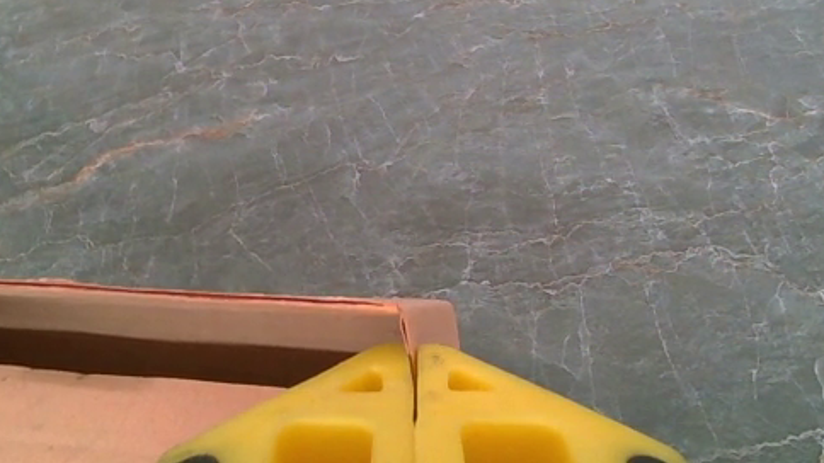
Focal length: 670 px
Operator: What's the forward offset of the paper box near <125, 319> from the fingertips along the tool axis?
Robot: About 2.7 cm along the axis.
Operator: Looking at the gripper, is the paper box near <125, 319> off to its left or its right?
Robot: Should be left.
